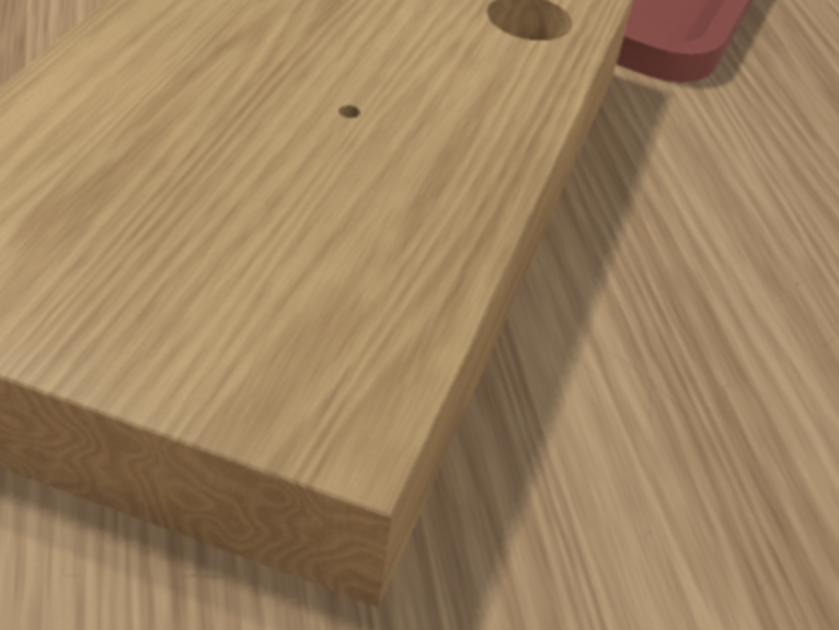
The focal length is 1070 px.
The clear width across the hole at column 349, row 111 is 0.6 cm.
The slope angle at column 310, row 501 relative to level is 90 deg.
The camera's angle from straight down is 45 deg.
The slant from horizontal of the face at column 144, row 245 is 0 deg.
